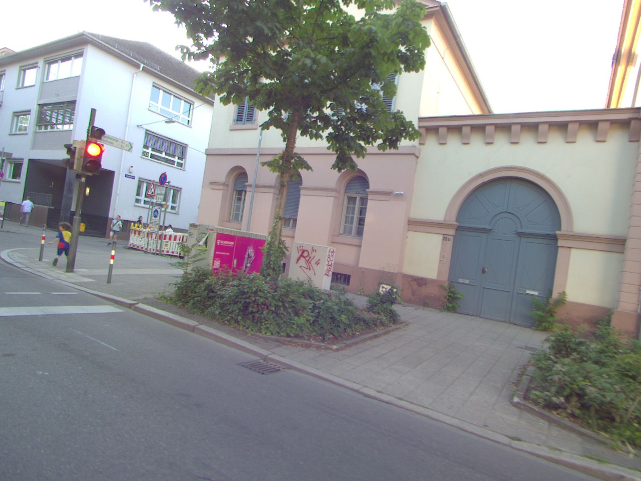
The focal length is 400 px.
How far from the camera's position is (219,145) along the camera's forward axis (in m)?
16.6

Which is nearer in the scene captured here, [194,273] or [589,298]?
[194,273]

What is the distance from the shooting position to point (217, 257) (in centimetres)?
863

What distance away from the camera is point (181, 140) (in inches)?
1127

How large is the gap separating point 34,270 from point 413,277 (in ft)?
32.5

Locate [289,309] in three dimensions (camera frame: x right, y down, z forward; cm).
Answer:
(-51, 113, 667)

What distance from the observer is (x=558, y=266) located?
9915 mm

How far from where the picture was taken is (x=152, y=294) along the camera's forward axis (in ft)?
27.8

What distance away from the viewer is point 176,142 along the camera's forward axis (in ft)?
93.1

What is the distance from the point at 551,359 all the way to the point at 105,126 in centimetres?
2590

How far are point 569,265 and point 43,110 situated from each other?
2988 centimetres

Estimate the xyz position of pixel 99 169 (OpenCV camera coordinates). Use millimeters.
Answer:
(-5420, -1661, 9988)

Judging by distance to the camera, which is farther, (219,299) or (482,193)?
(482,193)

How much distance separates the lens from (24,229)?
21.8 meters

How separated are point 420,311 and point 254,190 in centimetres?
776

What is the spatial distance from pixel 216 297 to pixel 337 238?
685 centimetres

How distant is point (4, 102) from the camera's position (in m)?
28.9

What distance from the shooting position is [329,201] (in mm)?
13418

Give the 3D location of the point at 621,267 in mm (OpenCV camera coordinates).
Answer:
(7258, 636, 9222)

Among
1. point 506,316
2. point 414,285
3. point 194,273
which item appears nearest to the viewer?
point 194,273

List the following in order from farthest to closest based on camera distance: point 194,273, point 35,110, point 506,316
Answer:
point 35,110 > point 506,316 > point 194,273

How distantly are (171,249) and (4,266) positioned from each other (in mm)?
8395

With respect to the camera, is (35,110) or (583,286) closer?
(583,286)
